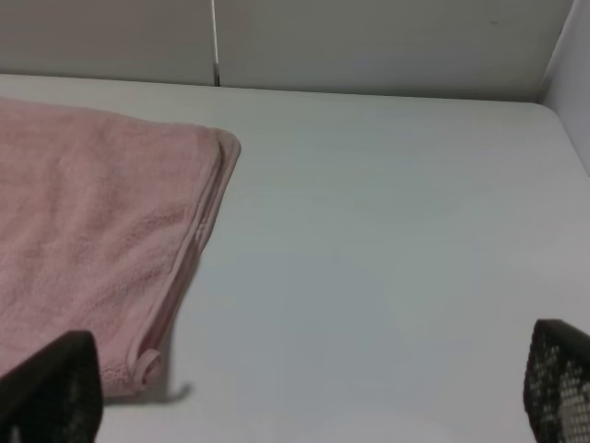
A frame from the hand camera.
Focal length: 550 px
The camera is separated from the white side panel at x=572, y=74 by 0.608 meters.
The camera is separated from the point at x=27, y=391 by 0.091 meters.
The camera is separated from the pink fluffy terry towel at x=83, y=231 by 0.462 meters.
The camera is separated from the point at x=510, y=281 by 0.466 meters.
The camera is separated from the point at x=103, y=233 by 0.466 meters.
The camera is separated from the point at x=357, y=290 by 0.452 meters.
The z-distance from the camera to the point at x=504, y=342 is 0.425 meters.
